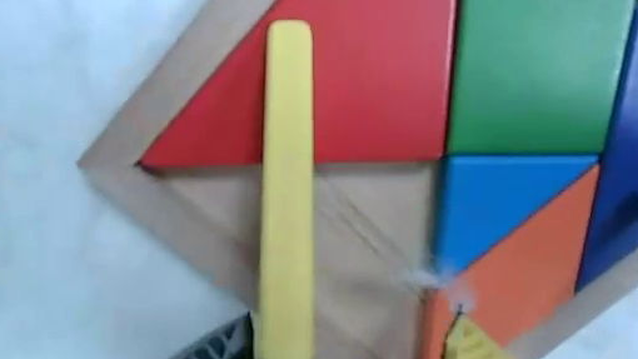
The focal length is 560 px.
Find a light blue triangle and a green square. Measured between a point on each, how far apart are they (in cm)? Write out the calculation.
Light blue triangle: at (492, 193), depth: about 12.9 cm
Green square: at (542, 43), depth: about 11.7 cm
Difference in the image plane: about 3.0 cm
Depth difference = 12.9 - 11.7 = 1.2 cm
Total distance = sqrt(difference in the image plane^2 + depth difference^2) = sqrt(3.0^2 + 1.2^2) = 3.2 cm
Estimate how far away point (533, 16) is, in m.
0.115
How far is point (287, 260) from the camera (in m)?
0.107
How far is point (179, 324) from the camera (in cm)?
15.6
